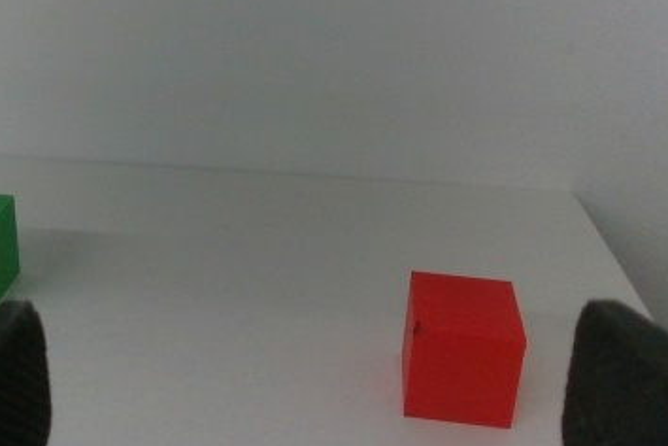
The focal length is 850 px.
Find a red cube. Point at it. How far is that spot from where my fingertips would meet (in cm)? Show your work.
Where the fingertips would meet: at (312, 363), depth ≈ 11.9 cm
Red cube: at (463, 339), depth ≈ 38.4 cm
Forward = object depth − fingertip depth = 38.4 − 11.9 = 26.5 cm
Right of the fingertips ≈ 8.2 cm
Down from the fingertips ≈ 5.9 cm
Distance = √(forward² + right² + down²) = √(26.5² + 8.2² + 5.9²) = 28.4 cm
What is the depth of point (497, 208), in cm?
60.5
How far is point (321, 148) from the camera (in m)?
0.650
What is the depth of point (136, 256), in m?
0.518
